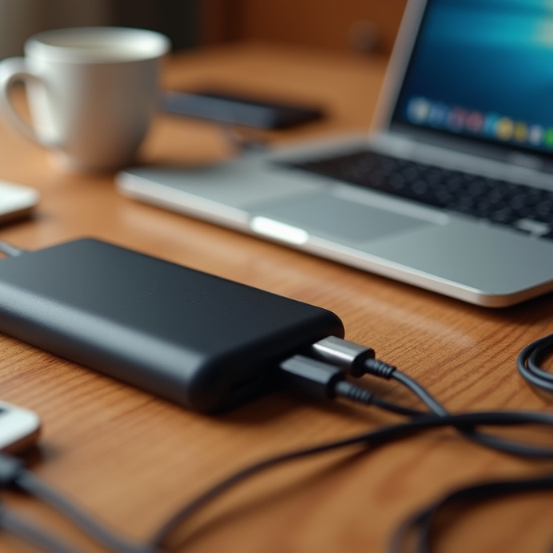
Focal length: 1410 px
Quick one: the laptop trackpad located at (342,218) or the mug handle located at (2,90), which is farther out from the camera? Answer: mug handle
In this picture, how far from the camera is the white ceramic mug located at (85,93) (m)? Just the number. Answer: 0.824
